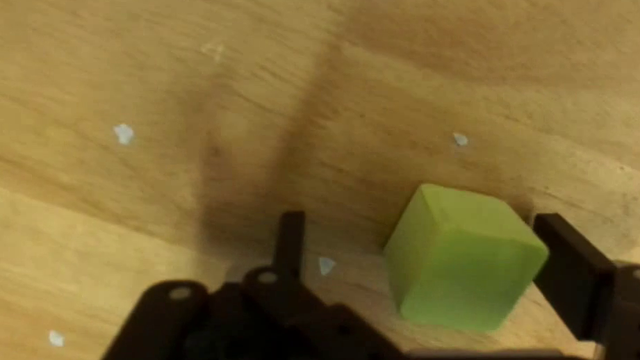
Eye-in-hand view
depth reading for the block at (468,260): 13.3 cm
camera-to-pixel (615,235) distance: 16.4 cm
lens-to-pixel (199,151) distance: 14.9 cm
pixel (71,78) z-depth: 14.1 cm
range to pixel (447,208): 14.1 cm
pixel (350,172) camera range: 15.4 cm
